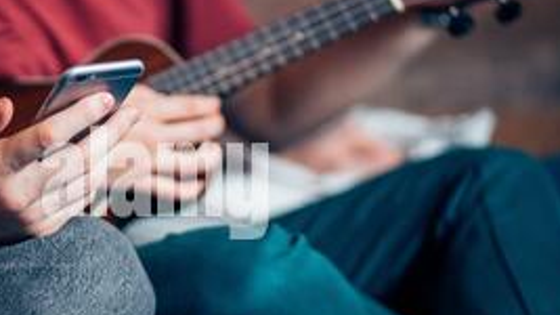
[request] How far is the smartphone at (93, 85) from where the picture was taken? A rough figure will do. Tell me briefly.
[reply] The camera is 113 cm from the smartphone at (93, 85).
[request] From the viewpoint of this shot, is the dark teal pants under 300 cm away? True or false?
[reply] True.
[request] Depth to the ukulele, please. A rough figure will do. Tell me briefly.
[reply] Around 147 cm.
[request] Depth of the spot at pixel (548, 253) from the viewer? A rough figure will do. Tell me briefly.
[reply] 135 cm, roughly.
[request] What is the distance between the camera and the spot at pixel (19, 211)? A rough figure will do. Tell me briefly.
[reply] I'd say 116 cm.
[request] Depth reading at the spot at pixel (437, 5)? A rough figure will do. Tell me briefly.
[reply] Estimated at 147 cm.
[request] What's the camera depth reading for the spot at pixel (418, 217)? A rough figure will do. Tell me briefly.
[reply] Roughly 142 cm from the viewpoint.
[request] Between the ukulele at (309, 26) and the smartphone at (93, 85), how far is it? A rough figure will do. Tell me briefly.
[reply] Looks like 39 cm.
